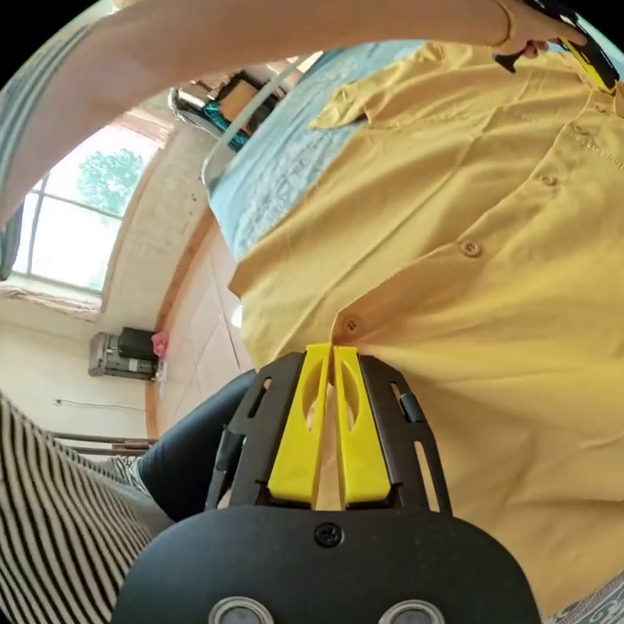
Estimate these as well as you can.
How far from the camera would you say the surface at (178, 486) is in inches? ~10.1 in
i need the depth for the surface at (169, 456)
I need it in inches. ~10.7 in
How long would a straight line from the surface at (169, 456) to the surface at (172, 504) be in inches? ~3.3 in
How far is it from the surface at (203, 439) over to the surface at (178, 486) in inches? ~4.1 in
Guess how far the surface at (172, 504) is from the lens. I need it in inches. ~9.7 in
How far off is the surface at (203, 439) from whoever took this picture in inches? ~10.4 in
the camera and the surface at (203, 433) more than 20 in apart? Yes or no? No
